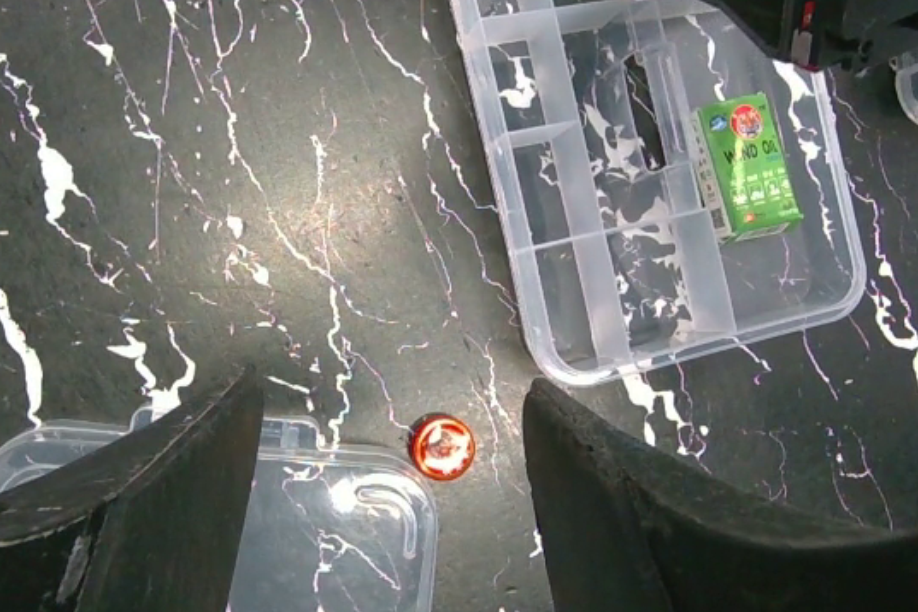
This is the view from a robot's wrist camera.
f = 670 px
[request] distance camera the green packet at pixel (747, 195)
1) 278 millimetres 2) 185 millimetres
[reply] 1
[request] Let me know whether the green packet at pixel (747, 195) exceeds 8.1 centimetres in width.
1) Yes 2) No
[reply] 2
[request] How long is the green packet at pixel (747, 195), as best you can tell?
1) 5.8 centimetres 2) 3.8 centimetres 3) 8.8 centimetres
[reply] 1
